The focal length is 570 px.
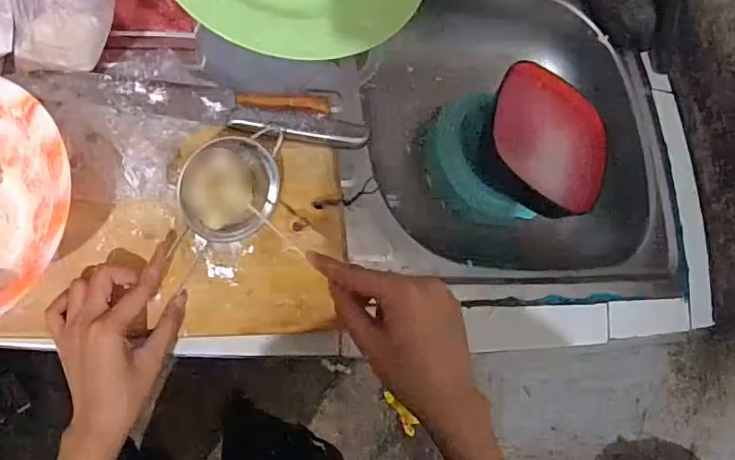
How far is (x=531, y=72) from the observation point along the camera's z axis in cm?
61.2

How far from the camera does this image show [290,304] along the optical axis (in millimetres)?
425

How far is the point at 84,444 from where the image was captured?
324mm

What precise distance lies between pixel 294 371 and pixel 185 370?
25.8cm

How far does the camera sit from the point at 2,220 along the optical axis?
35.5 centimetres

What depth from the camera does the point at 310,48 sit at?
0.345 meters

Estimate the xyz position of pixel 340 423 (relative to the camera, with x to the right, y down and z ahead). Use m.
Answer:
(-0.047, 0.456, 1.303)

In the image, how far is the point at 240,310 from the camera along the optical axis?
0.414 m

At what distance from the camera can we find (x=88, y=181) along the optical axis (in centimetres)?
38.3

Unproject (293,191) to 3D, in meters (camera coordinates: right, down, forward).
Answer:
(-0.059, -0.031, 0.448)

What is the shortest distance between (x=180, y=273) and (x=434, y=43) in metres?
0.489

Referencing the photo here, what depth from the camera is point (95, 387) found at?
331mm

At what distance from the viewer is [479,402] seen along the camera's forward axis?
0.358 metres

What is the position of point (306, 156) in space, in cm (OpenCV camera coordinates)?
(-4.9, -5.9, 45.4)
